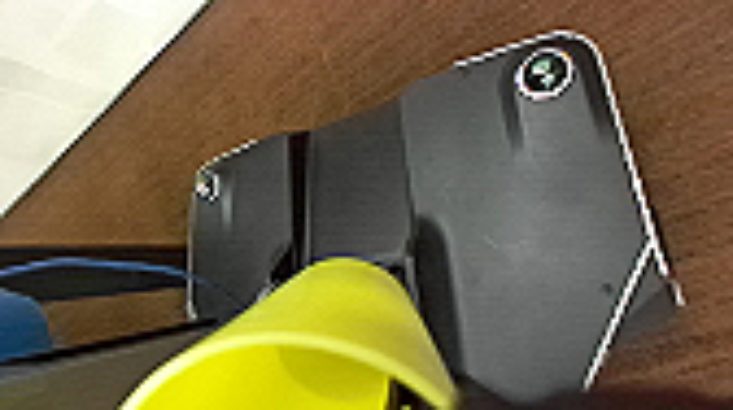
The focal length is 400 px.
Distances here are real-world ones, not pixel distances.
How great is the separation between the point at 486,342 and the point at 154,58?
3.883 ft

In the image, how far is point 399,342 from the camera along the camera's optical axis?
0.099 meters

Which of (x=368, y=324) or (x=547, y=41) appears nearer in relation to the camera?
(x=368, y=324)

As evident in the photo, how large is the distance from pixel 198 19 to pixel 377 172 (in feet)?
2.546

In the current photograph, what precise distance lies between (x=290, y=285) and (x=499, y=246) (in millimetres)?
337

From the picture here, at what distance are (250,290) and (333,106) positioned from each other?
16.21 inches

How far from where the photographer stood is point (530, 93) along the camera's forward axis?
43.8cm

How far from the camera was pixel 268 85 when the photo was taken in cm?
91.4

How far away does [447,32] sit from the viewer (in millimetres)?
697

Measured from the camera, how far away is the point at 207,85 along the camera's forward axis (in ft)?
3.361

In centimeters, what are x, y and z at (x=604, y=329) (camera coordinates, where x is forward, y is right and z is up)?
(36.8, 22.3, -11.6)

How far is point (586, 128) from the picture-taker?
0.411 m

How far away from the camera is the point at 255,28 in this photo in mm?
942

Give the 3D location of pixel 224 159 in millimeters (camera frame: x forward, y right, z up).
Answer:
(695, -249, 81)

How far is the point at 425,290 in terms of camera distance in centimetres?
43.4

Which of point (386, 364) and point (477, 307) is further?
point (477, 307)
